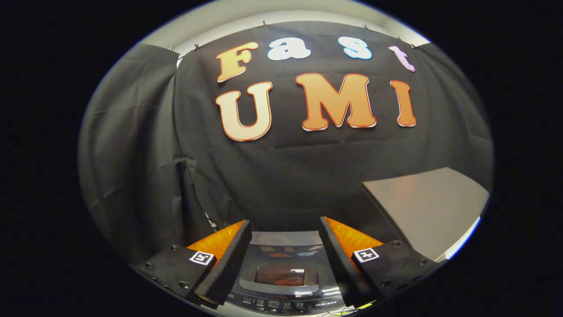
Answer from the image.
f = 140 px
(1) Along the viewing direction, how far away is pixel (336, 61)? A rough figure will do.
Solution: 21 in
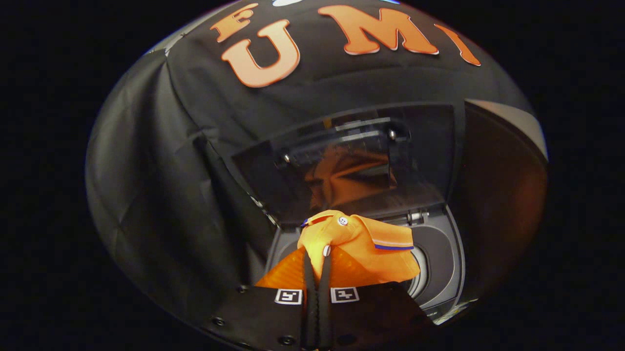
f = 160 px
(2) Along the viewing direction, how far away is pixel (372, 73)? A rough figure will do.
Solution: 14 in
